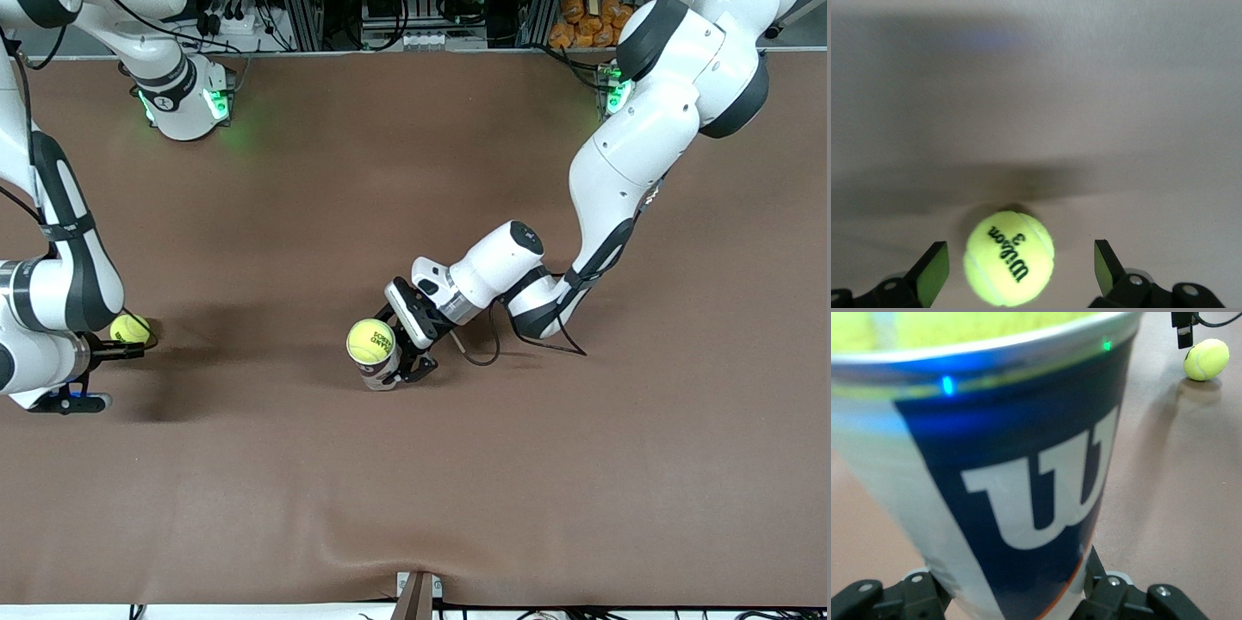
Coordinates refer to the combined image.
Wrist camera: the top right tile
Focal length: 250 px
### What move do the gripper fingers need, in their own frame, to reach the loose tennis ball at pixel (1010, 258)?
0.3 in left / 0.4 in down / 0.0 in forward

